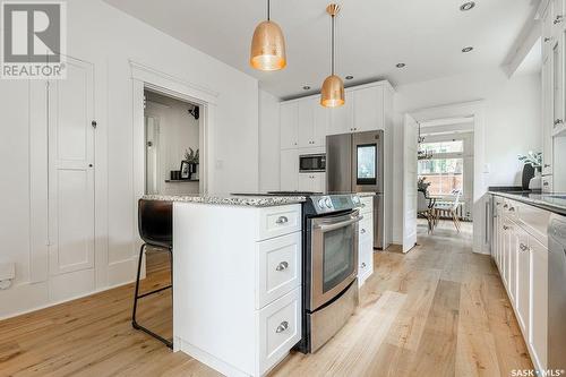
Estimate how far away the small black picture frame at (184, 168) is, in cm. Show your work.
Edge pixels: (185, 160), (185, 179)
Actual size ~ 34.9 cm
Apparent size = 179 - 160 = 19 px
Focal length ~ 270 px
Distance = focal length * actual size / apparent size = 270 * 34.9 / 19 = 495.9 cm
